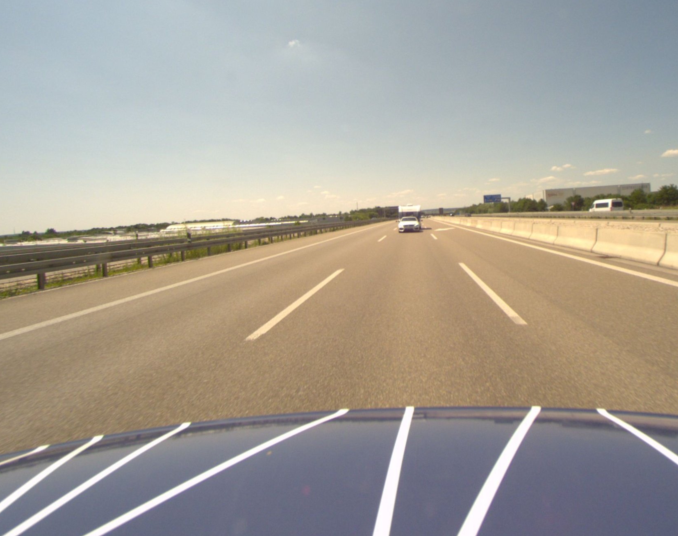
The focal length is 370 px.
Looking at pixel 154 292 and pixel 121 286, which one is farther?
pixel 121 286

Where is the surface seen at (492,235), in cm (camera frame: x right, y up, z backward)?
(1030, 210, -2333)

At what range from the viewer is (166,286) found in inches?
429

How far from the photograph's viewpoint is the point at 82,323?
24.8 feet

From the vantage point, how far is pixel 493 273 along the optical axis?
9.28 m

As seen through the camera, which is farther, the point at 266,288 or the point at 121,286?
the point at 121,286

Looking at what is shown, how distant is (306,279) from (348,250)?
762cm

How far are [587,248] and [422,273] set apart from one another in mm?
6702

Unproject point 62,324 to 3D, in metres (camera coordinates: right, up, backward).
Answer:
(-4.58, -0.89, -7.64)

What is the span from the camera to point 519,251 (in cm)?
1388

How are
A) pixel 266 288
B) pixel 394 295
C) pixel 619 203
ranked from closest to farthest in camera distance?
pixel 394 295 → pixel 266 288 → pixel 619 203

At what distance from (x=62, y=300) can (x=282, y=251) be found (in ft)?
35.4

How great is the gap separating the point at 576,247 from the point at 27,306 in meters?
15.8

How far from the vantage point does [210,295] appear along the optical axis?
30.8ft

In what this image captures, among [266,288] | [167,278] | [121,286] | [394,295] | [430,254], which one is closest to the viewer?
[394,295]

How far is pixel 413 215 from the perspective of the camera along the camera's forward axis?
36549mm

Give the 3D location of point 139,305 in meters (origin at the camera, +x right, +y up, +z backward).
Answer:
(-3.90, -0.69, -8.67)

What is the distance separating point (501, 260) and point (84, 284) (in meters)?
13.1

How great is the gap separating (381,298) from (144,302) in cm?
512

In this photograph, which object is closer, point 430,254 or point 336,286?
point 336,286

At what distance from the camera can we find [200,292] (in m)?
9.70

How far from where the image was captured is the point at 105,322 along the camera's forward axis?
755 centimetres

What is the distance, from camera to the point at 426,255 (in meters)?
14.5
